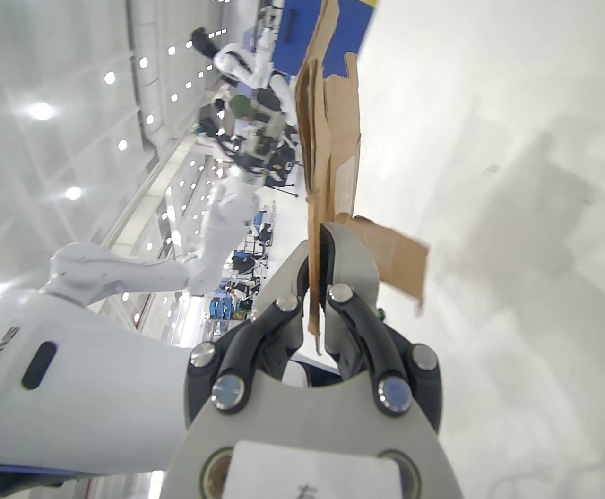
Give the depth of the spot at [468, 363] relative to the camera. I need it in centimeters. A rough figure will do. about 20 centimeters
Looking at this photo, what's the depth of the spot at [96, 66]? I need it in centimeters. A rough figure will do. about 353 centimeters
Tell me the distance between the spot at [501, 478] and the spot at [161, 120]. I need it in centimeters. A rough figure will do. about 726 centimeters
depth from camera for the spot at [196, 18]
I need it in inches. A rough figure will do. about 210 inches
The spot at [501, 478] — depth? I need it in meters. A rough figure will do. about 0.15 meters
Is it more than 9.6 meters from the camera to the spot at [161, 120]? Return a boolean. false
